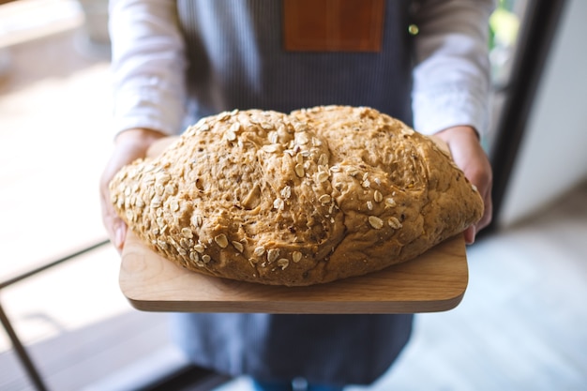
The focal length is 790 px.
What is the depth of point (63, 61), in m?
0.914
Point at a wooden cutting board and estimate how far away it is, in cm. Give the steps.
Position in the image: (330, 297)
Endpoints: (119, 280), (465, 286)
Size in the image = sqrt((465 - 119)**2 + (286 - 280)**2) = 346 px
True size ~ 28.4 cm
Depth = focal length * true size / size in the image = 790 * 28.4 / 346 = 64.8 cm
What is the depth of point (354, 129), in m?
0.678
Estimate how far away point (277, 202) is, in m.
0.635
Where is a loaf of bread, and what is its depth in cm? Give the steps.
Position in the image: (296, 196)
Endpoints: (113, 202), (476, 190)
Size in the image = sqrt((476 - 113)**2 + (202 - 190)**2) = 363 px
True size ~ 29.6 cm
Depth = focal length * true size / size in the image = 790 * 29.6 / 363 = 64.4 cm
